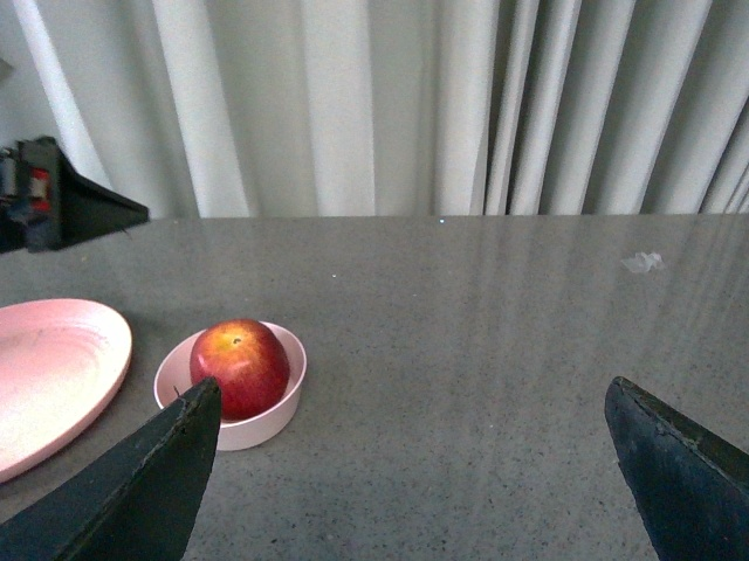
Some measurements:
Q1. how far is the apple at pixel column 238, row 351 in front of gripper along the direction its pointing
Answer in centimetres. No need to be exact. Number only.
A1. 20

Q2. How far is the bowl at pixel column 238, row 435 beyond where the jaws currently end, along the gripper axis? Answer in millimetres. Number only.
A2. 167

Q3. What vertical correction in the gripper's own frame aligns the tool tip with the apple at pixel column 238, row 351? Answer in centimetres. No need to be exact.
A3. down by 15

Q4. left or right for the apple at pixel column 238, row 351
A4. left

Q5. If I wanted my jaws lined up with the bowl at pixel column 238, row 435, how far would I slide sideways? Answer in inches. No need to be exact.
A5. left by 4

